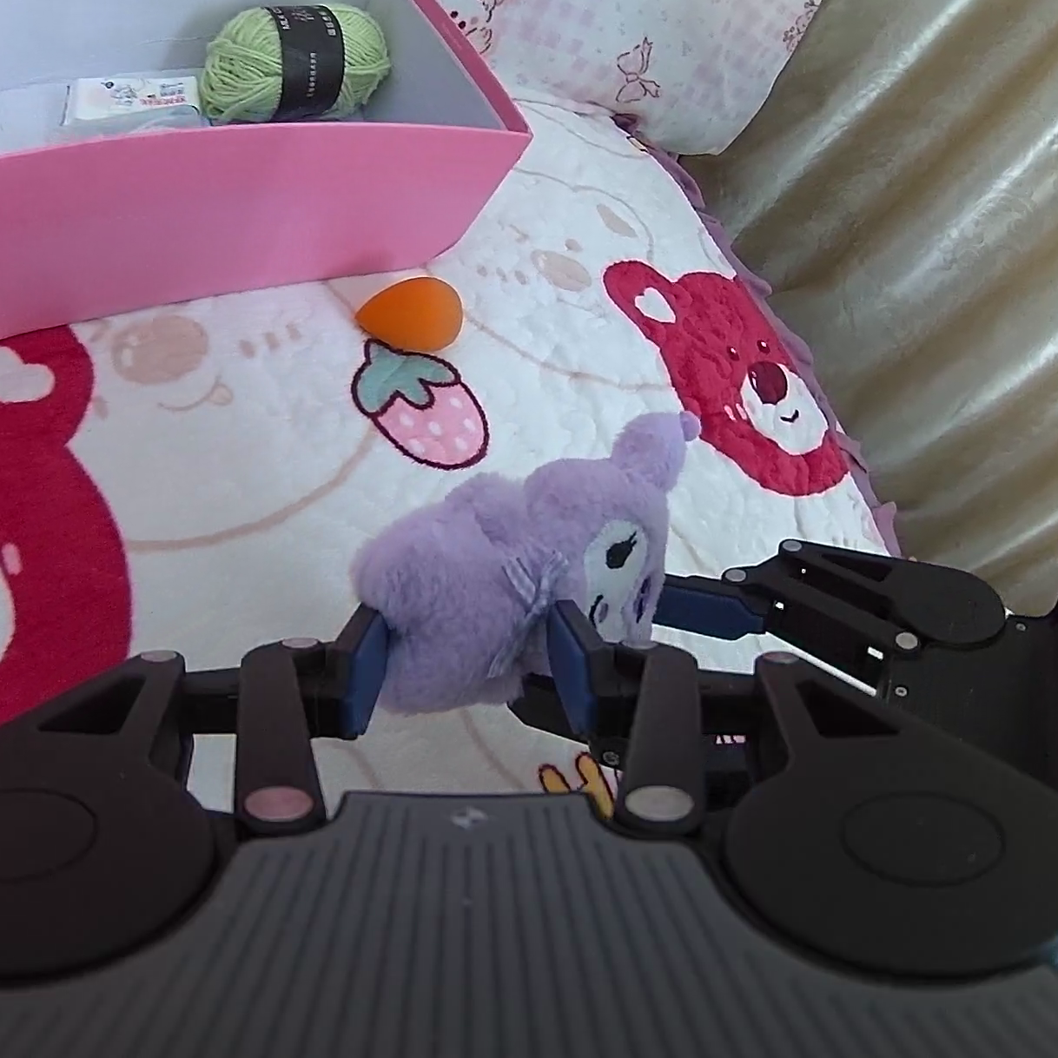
> If you moved straight from the lens to each object at the same pace, which trip, to the purple plush toy located at (466, 578) or the green yarn ball located at (239, 87), would be slower?
a) the green yarn ball b) the purple plush toy
a
> After rotating the image a quarter turn to the left, would the green yarn ball located at (239, 87) sit above or below the purple plush toy located at (466, 578)?
a) above b) below
b
> If you ran a tape measure from the lens to each object, which of the purple plush toy located at (466, 578) or the green yarn ball located at (239, 87) would give the larger reading?
a) the purple plush toy b) the green yarn ball
b
> Would you be wrong to say the pink box located at (31, 228) is in neither the centre nor the right of the picture?
a) yes b) no
b
